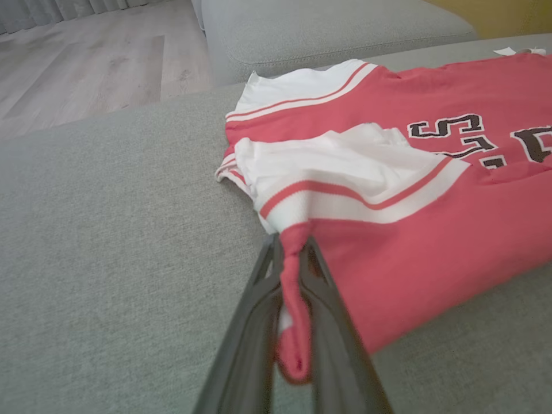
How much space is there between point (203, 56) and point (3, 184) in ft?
5.090

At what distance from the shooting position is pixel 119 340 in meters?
0.138

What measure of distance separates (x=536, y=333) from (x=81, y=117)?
1.485m

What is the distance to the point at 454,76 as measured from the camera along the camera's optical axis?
268 millimetres

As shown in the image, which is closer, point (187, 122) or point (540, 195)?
point (540, 195)

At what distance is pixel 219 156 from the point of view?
230 mm

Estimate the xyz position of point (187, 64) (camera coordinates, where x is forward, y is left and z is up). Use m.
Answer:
(1.505, 0.459, 0.742)

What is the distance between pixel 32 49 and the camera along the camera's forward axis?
2094mm

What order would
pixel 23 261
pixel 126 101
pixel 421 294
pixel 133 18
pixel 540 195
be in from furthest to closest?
pixel 133 18 → pixel 126 101 → pixel 23 261 → pixel 540 195 → pixel 421 294

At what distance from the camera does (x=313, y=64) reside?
0.524m

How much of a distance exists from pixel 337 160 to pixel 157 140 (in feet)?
0.568

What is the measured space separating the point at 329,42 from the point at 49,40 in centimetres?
270.6

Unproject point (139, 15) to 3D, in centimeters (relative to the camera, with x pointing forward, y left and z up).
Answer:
(251.3, 119.1, 167.6)

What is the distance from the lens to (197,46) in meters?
1.693

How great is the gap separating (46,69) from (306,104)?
214.4 centimetres

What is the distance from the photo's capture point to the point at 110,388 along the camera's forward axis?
124 millimetres

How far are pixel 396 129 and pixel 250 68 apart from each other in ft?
1.289

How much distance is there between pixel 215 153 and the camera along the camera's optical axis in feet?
0.766

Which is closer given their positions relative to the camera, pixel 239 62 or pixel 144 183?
pixel 144 183

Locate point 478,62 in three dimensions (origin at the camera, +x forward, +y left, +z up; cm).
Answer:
(29.1, -21.7, 15.6)

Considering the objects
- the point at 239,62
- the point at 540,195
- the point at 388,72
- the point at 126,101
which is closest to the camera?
the point at 540,195

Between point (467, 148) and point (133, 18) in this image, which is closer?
point (467, 148)

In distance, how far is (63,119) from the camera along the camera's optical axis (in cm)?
120.1
